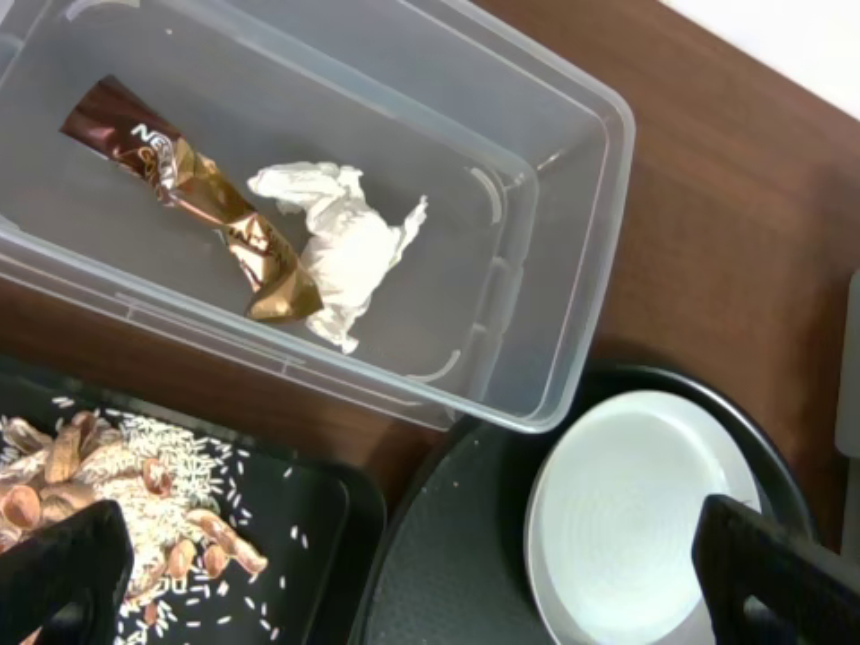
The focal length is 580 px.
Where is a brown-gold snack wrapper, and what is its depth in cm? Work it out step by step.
Position in the image: (111, 122)
Edges: (85, 95), (307, 314)
Apparent size = sqrt((307 - 85)^2 + (314 - 95)^2) = 312 px
Physical size ≈ 14.5 cm
Distance = focal length * physical size / apparent size = 580 * 14.5 / 312 = 27.0 cm
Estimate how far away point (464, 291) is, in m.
0.372
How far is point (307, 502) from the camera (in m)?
0.322
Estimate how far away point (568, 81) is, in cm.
30.6
